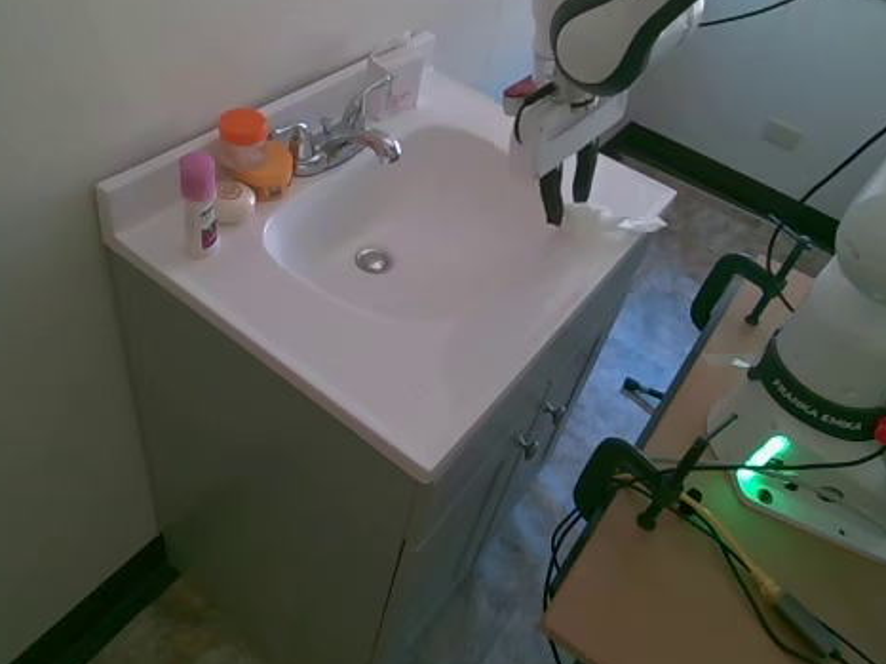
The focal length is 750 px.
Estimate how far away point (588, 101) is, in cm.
85.8
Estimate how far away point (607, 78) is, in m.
0.699
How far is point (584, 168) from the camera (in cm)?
96.1
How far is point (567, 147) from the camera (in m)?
0.883
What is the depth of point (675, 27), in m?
0.717
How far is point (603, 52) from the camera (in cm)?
68.4
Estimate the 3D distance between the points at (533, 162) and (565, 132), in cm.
6.3
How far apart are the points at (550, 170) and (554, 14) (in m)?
0.182
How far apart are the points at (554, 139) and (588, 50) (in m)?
0.176
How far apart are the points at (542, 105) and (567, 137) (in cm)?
5.9
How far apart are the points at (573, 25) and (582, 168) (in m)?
0.297
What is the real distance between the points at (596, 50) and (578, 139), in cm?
21.8
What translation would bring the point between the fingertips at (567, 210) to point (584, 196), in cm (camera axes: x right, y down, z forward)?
2.4, -1.8, 0.9
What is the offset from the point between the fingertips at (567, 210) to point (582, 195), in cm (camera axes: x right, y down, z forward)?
2.2, -2.1, 0.9
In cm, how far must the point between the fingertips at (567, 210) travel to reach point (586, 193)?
3.4
